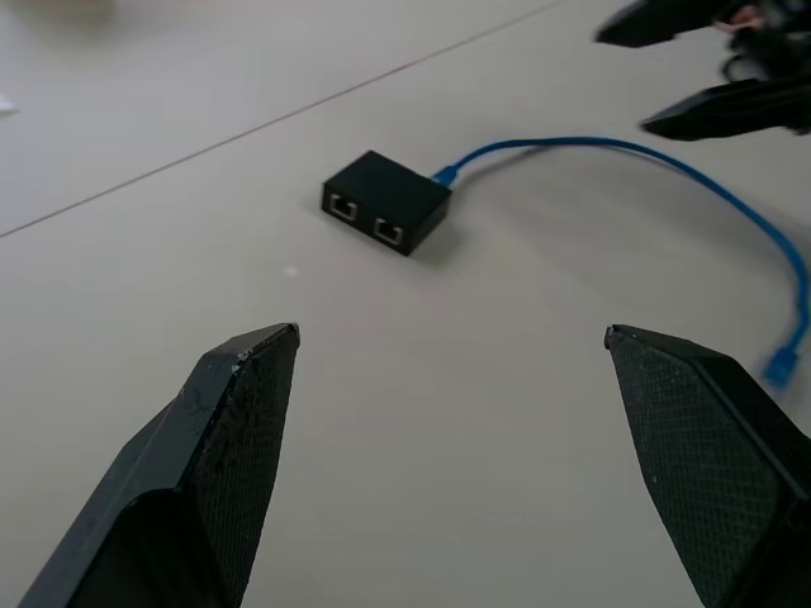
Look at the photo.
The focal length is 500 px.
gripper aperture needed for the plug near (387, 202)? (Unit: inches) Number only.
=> 2.2
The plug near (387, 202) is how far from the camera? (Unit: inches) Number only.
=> 9.8
